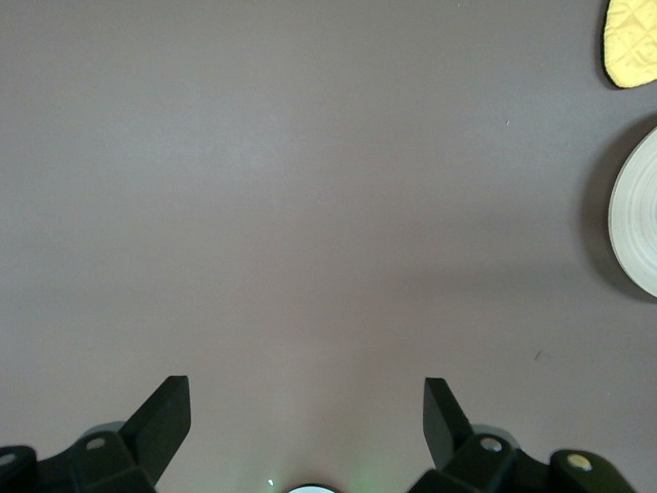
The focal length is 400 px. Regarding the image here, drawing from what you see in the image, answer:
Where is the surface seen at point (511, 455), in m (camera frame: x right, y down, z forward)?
(0.046, 0.052, 0.100)

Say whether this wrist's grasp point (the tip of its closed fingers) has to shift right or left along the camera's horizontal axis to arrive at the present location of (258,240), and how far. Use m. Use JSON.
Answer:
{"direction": "left", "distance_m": 0.107}

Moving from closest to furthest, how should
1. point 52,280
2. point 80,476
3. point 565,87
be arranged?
point 80,476 → point 565,87 → point 52,280

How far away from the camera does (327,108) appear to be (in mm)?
592

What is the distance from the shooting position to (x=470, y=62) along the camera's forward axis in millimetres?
574

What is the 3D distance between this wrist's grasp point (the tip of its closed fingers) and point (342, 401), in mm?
556

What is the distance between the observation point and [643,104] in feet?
1.89

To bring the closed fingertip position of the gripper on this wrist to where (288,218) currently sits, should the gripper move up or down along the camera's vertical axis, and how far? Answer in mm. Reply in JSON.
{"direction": "up", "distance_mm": 114}

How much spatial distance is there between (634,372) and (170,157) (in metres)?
0.83

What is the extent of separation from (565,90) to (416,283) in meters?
0.36

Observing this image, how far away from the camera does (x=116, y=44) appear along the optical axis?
59.2cm

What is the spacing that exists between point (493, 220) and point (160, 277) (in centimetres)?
54.3

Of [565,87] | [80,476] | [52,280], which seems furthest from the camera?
[52,280]

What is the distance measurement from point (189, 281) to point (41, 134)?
0.33m

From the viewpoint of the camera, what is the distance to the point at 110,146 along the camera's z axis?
620mm

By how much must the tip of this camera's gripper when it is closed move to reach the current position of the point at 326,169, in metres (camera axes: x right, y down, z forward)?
(0.003, -0.186, 0.445)

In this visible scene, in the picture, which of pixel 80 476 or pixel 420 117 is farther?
pixel 420 117

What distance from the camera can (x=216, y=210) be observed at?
630 millimetres

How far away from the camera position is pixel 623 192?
1.852 ft

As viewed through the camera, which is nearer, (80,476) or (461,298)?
(80,476)

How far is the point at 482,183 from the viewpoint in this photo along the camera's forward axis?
605mm

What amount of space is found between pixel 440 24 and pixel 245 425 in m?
0.72

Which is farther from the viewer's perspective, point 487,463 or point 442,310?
point 442,310

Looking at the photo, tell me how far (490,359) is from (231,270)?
452 millimetres

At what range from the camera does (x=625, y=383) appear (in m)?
0.66

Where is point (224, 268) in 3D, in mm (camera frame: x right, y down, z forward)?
(-175, 29, 648)

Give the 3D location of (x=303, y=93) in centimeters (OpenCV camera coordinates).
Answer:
(-4.2, -23.3, 59.0)
